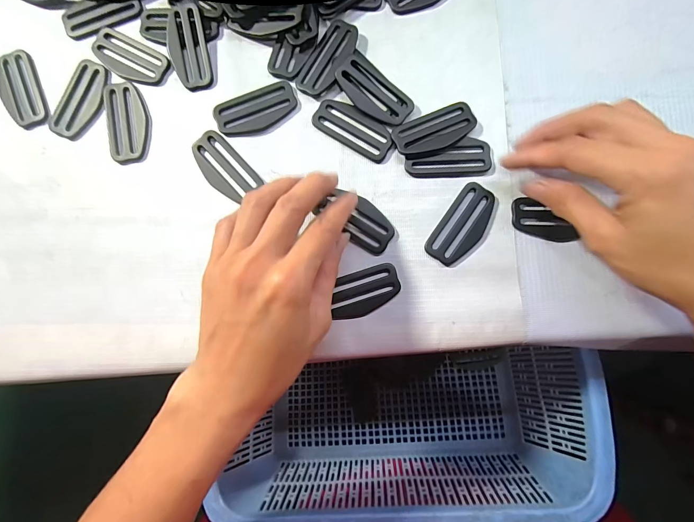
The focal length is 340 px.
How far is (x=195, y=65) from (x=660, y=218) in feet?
0.98

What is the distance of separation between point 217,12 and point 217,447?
0.29 meters

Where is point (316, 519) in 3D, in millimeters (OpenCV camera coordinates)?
(-26, 219, 293)

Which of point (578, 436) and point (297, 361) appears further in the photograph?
point (578, 436)

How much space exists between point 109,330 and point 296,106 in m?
0.20

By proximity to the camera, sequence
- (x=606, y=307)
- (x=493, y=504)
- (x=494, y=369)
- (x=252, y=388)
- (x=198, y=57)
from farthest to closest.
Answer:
1. (x=494, y=369)
2. (x=493, y=504)
3. (x=198, y=57)
4. (x=606, y=307)
5. (x=252, y=388)

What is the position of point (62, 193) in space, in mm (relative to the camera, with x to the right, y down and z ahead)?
(-206, -49, 252)

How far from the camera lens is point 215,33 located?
25.7cm

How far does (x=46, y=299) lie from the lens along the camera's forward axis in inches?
9.50

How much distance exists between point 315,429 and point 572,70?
1.360ft

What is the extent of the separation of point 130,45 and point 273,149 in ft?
0.46

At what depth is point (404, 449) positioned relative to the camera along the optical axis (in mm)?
383

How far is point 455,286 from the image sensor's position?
0.763 ft

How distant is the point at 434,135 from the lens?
239 mm

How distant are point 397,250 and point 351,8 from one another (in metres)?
0.18

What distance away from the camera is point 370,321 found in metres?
0.23

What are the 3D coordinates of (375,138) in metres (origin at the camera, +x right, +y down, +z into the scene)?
(0.021, -0.087, 0.242)

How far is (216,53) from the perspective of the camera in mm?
256

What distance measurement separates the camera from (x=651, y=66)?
23.6 centimetres

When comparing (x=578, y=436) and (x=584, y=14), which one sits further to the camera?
(x=578, y=436)

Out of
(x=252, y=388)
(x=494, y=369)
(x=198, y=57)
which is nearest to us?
(x=252, y=388)

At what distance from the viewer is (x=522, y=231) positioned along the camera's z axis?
0.23 meters

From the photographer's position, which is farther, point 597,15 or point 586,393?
point 586,393
